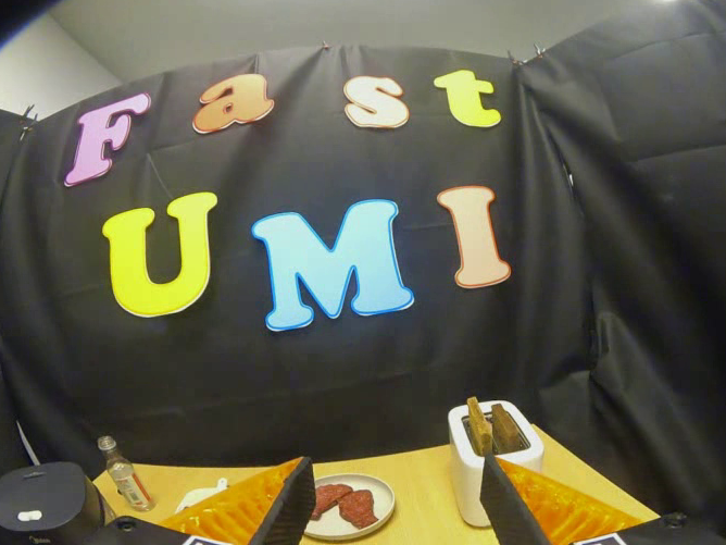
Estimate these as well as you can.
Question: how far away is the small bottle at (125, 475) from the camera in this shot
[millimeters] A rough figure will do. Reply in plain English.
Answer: 467mm.

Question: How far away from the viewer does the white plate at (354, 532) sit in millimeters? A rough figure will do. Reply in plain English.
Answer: Roughly 408mm from the viewpoint.

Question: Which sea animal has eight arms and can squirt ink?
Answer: An octopus.

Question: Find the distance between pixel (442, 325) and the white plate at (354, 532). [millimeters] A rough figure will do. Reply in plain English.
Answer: Roughly 638mm.

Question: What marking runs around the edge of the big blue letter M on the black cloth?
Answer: The blue M has a darker blue outline around its edge.

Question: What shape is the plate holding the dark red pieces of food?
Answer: The plate is round.

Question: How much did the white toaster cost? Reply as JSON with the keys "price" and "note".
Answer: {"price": null, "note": "The price can't be told from the photo."}

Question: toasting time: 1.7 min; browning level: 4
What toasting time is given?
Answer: The toasting time given is 1.7 minutes.

